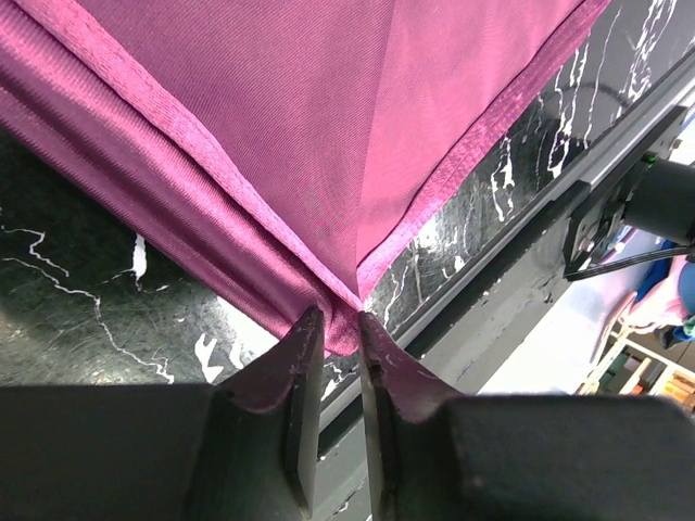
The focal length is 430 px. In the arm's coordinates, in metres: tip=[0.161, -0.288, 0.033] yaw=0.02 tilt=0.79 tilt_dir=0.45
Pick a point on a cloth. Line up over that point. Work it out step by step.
Cloth: at (278, 141)
Where the gripper would land: (330, 310)
Error right in the image ~ -0.010 m
Error up in the image ~ 0.060 m
Image right, in the arm's axes = (cos(yaw), sin(yaw)) = (cos(0.02), sin(0.02)) = (1.000, 0.020)
Image up, in the arm's axes = (-sin(yaw), cos(yaw)) = (-0.020, 1.000)
Move = error right * image right + error up * image up = -0.010 * (1.000, 0.020) + 0.060 * (-0.020, 1.000) = (-0.011, 0.060) m
Goal = tip + move = (0.161, -0.288) + (-0.011, 0.060) = (0.150, -0.228) m
Distance to move = sqrt((-0.011)**2 + 0.060**2) = 0.061 m
Lined up before moving (within 0.02 m)? 0.061 >= 0.02, so no
